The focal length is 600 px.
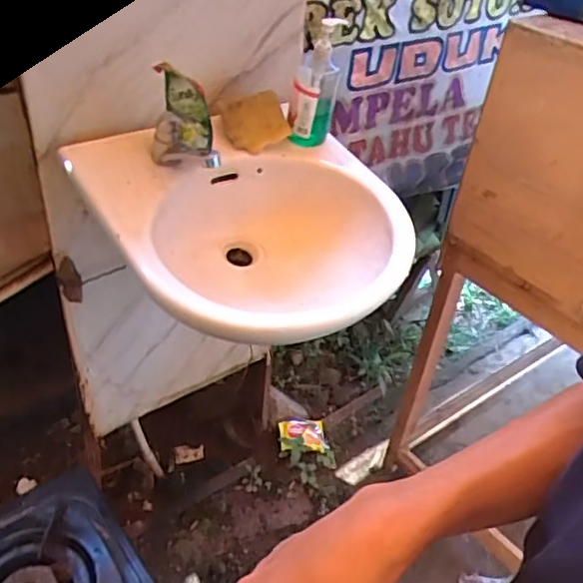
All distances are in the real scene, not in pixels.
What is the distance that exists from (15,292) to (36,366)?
359 millimetres

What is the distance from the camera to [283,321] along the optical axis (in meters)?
0.724

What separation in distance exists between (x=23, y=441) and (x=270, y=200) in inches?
41.75

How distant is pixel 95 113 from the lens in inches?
35.94

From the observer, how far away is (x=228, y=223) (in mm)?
950

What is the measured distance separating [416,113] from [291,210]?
0.764 m

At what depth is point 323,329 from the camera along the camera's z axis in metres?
0.745

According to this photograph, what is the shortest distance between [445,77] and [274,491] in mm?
1190

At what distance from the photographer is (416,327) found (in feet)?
6.967

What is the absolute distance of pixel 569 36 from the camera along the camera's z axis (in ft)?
3.143

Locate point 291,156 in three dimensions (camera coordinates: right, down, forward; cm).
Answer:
(-0.1, -21.7, 95.7)

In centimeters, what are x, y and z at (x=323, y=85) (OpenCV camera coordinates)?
(5.0, -31.5, 91.3)

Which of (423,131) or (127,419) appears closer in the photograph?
(127,419)

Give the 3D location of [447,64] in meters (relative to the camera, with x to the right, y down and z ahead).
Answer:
(0.415, -0.603, 1.585)

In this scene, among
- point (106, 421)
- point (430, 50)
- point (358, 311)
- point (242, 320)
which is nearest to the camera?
point (242, 320)

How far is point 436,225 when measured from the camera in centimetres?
212.4

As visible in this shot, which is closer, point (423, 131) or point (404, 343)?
point (423, 131)

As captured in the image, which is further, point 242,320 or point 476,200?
point 476,200

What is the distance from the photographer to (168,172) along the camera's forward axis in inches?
34.22

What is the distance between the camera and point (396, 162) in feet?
5.084

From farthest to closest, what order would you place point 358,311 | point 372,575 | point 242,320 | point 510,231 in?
1. point 510,231
2. point 358,311
3. point 242,320
4. point 372,575

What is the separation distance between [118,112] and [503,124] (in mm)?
633

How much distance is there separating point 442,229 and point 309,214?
4.160 feet
